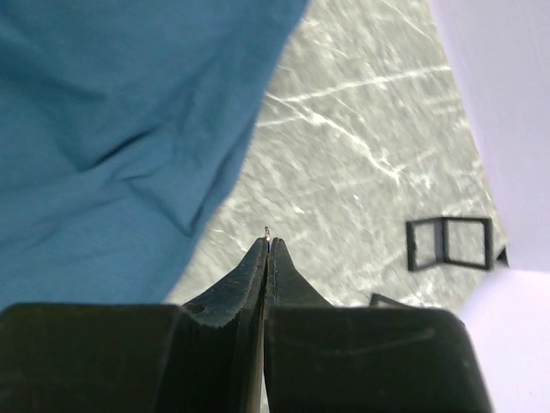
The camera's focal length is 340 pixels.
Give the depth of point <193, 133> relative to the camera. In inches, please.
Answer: Point <193, 133> lies at roughly 10.5 in from the camera.
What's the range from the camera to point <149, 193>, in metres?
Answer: Point <149, 193> lies at roughly 0.266 m from the camera.
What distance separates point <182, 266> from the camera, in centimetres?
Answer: The z-distance from the camera to point <182, 266> is 28.0 cm.
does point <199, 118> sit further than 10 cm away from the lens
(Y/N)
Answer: Y
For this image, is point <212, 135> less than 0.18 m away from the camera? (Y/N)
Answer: N
